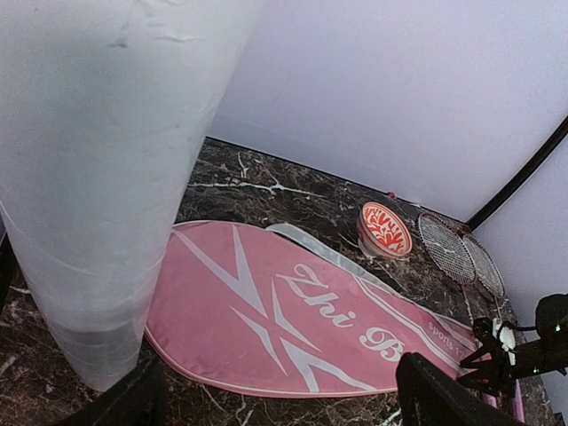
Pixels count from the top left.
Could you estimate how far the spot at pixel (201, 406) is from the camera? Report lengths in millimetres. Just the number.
246
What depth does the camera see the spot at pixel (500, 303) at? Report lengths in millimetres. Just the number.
665
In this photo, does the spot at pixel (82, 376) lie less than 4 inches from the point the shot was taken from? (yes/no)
no
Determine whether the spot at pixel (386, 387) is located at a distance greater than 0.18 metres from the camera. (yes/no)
yes
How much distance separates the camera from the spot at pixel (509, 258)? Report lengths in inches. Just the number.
31.5
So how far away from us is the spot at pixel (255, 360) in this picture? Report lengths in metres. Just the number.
0.297
